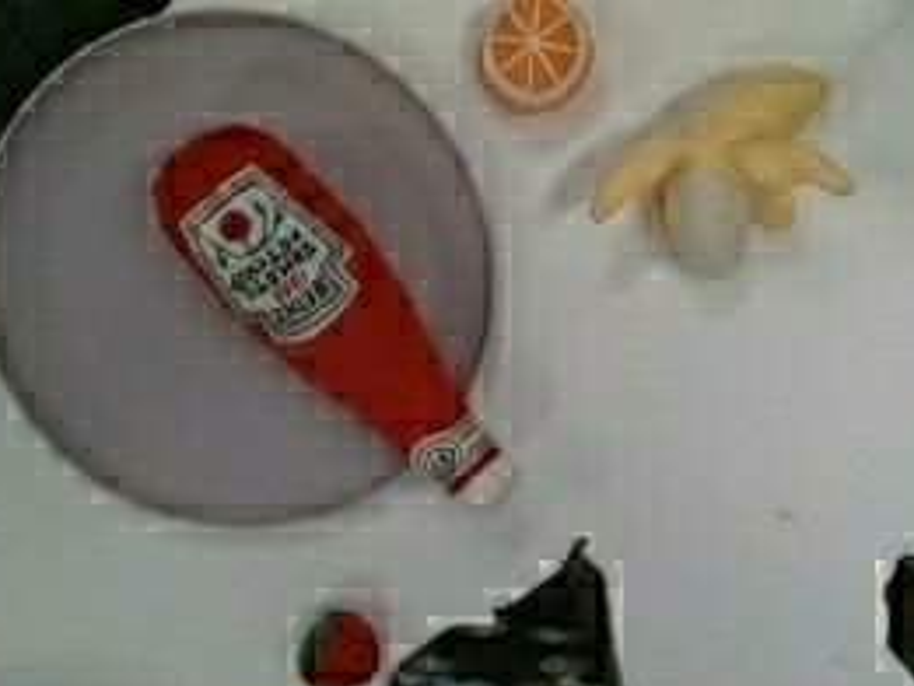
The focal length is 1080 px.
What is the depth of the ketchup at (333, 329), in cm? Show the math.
True size ≈ 6.1 cm
Edges: (296, 365), (393, 275)
Size in the image = √((393 - 296)² + (365 - 275)²) = 132 px
Distance from the camera = focal length × true size / size in the image = 1080 × 6.1 / 132 = 49.9 cm
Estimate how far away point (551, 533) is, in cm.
53.3
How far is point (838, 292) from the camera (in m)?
0.54
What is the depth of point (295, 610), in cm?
53.2
